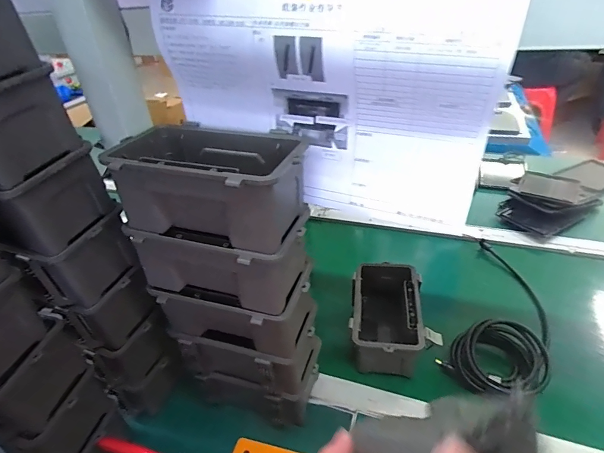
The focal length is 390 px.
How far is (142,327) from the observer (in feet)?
1.568

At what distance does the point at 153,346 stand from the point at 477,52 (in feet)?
1.607

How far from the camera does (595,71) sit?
7.466ft

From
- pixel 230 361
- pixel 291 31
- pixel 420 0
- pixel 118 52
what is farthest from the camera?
pixel 230 361

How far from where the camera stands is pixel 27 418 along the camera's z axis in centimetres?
37.4

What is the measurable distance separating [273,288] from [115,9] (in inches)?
12.08

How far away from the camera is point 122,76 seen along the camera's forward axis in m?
0.402

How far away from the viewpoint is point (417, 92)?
0.311 meters

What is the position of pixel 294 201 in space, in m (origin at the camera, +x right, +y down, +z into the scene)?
(-0.007, -0.024, 0.380)

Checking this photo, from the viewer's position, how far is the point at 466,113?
0.312 m

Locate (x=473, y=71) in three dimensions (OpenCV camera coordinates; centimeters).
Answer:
(12.4, -11.2, 28.1)

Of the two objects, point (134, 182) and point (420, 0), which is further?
point (134, 182)

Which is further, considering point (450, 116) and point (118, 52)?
point (118, 52)

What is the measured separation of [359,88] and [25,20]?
11.67 inches

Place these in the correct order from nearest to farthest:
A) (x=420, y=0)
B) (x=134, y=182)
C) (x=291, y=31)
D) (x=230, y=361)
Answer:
(x=420, y=0)
(x=291, y=31)
(x=134, y=182)
(x=230, y=361)

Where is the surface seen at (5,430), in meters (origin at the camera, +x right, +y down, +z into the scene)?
(-0.274, 0.188, 0.358)

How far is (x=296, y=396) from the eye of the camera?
472mm

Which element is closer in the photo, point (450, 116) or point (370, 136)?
point (450, 116)

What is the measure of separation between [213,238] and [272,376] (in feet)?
0.619

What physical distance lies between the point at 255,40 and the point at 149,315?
351 mm

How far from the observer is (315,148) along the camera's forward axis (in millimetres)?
388

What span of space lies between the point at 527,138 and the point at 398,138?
1.007 metres

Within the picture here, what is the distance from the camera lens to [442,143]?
0.341 m
